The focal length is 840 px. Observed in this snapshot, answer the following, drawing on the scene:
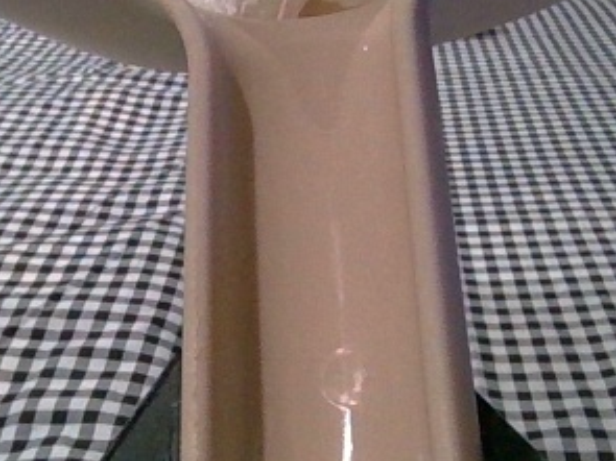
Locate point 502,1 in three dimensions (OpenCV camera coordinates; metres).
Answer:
(0.026, -0.031, 0.115)

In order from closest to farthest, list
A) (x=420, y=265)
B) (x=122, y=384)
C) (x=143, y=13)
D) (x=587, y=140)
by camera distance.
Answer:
1. (x=420, y=265)
2. (x=143, y=13)
3. (x=122, y=384)
4. (x=587, y=140)

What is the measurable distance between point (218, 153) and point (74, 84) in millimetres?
965

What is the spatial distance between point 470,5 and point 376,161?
3.0cm

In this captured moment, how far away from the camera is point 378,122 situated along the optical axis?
9.9cm

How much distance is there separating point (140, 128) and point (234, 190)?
832 millimetres

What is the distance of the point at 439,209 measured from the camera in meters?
0.085

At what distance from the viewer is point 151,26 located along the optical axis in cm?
10.6

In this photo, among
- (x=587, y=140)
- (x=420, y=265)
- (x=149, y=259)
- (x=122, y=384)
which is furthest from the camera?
(x=587, y=140)

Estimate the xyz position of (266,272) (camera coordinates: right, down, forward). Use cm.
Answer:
(-0.5, 0.5, 9.6)

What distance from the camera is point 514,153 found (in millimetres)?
947

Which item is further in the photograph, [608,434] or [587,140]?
[587,140]

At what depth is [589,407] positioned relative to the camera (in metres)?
0.592

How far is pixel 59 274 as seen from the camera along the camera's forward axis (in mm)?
660

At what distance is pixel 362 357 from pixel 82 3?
5.8cm

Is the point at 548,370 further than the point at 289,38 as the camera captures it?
Yes

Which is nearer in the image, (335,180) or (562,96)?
(335,180)

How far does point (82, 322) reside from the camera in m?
0.605

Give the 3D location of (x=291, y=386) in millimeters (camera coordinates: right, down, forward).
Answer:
(-2, 17, 90)

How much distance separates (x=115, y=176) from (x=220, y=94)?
734 millimetres

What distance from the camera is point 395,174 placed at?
94mm

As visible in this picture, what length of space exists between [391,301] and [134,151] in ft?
2.613

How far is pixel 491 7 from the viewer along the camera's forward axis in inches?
4.54
